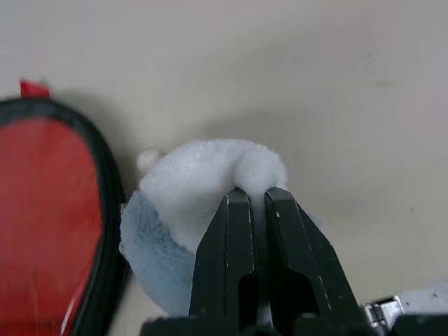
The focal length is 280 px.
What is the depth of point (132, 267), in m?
0.110
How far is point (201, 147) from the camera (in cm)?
10.6
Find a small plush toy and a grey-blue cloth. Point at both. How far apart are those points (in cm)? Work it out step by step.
Small plush toy: at (169, 213), depth ≈ 10.5 cm
Grey-blue cloth: at (162, 265), depth ≈ 10.1 cm
Difference across the image ≈ 1.8 cm
Depth difference = 10.5 − 10.1 = 0.4 cm
Distance = √(difference across the image² + depth difference²) = √(1.8² + 0.4²) = 1.8 cm
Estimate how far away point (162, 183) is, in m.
0.107
